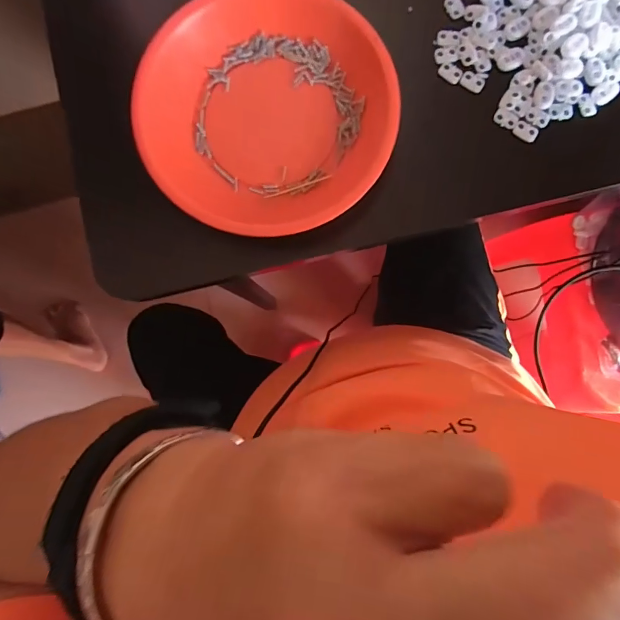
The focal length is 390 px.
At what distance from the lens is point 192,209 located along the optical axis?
298 millimetres

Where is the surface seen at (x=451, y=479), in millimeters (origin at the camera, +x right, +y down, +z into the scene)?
(26, 31, 69)

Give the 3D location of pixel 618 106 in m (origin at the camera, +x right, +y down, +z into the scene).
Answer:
(0.332, -0.217, 0.394)

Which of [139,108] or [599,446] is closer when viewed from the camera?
[599,446]

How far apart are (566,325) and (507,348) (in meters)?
0.162

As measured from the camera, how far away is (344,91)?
0.318m

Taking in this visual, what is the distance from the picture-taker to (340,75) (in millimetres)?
318

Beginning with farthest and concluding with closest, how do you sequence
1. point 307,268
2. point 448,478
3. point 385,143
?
point 307,268, point 385,143, point 448,478

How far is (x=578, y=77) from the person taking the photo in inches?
11.98

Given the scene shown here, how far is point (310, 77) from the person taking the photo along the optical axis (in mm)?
321

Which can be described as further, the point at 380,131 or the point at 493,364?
the point at 493,364

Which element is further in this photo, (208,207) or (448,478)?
(208,207)

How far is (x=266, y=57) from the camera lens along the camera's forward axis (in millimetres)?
326

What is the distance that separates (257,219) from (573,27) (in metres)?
0.296

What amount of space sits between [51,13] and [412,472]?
45.1cm

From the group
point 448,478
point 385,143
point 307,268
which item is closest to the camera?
point 448,478

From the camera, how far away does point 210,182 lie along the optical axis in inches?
12.44

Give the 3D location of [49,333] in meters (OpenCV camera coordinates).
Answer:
(-0.659, 0.062, 1.058)

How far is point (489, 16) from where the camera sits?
311mm

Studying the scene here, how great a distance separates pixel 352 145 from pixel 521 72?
0.492ft

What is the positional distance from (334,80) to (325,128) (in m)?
0.039

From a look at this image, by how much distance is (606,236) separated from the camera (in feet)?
1.757

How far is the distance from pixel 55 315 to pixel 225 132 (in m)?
0.975
